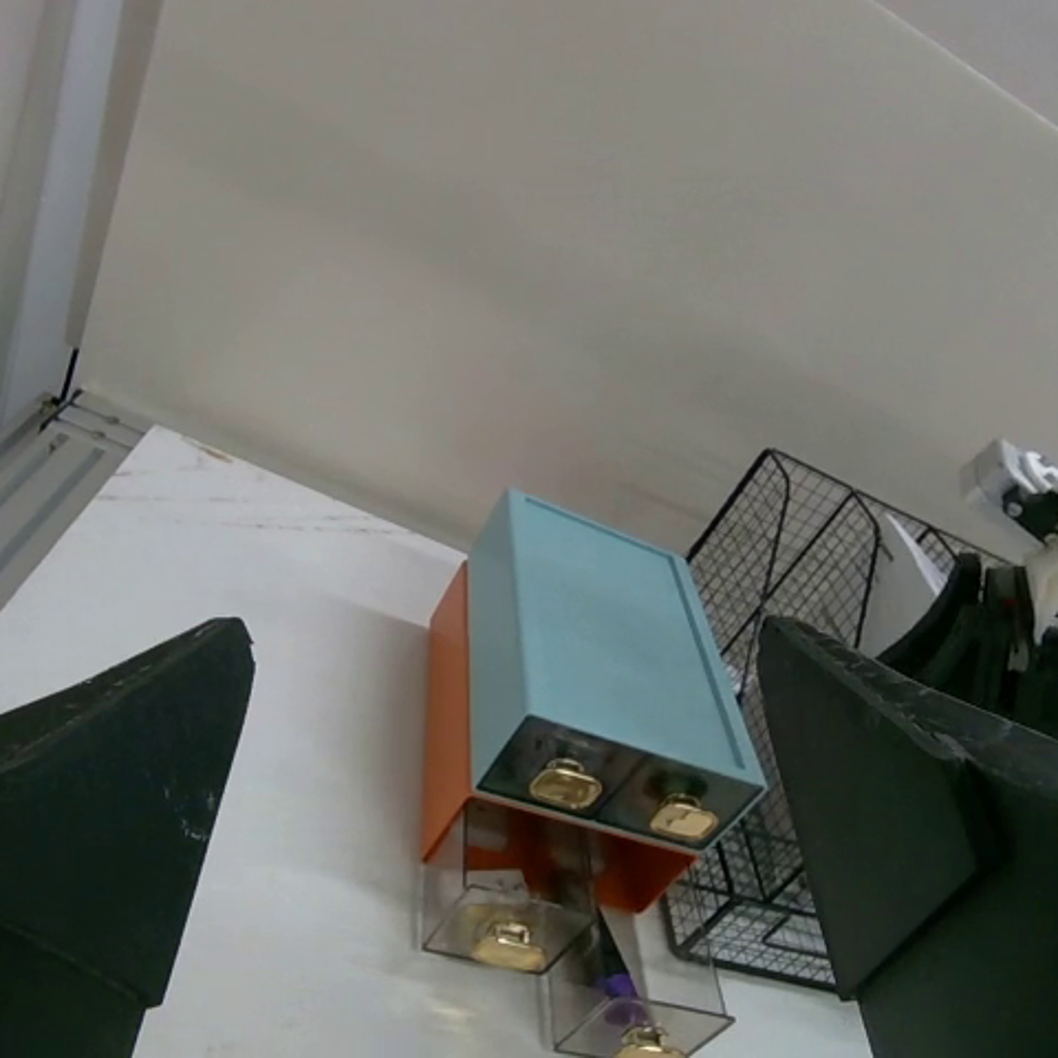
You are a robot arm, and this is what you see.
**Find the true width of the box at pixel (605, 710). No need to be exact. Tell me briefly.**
I'd say 18 centimetres.

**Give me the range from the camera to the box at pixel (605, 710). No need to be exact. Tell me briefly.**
Depth: 49 centimetres.

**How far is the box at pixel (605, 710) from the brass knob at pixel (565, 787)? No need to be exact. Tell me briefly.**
Somewhere around 5 centimetres.

